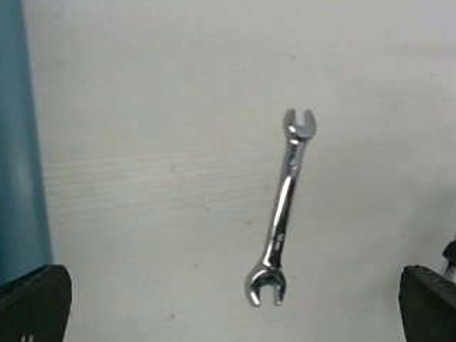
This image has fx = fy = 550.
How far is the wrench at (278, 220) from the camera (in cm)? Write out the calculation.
Real size ≈ 12.2 cm
Edges: (265, 285), (298, 124)
Apparent size = √((298 - 265)² + (285 - 124)²) = 164 px
Depth = focal length × real size / apparent size = 550 × 12.2 / 164 = 40.9 cm
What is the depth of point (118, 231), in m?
0.35
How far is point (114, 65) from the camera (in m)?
0.35
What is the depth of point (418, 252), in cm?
45.5
